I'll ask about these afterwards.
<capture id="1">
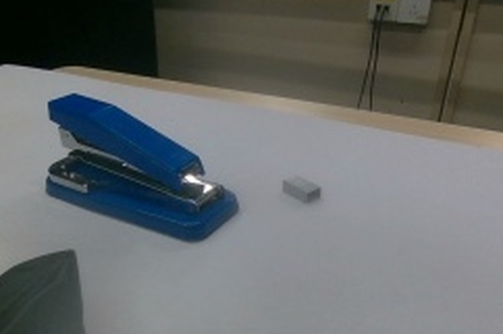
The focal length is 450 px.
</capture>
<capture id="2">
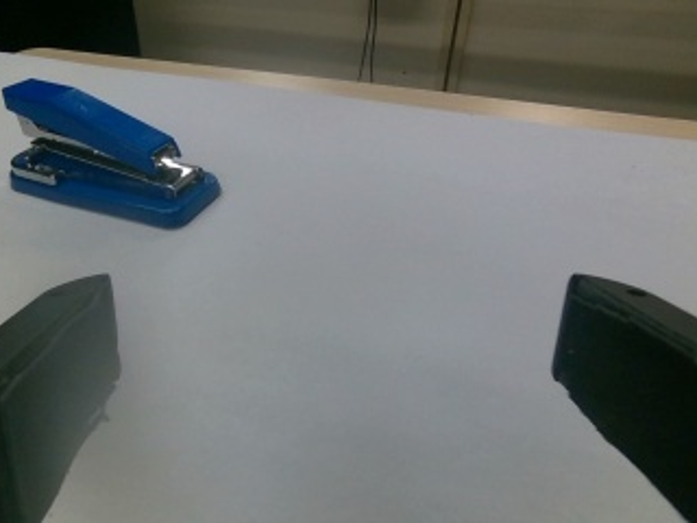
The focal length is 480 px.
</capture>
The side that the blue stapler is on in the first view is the left.
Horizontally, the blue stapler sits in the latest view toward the left.
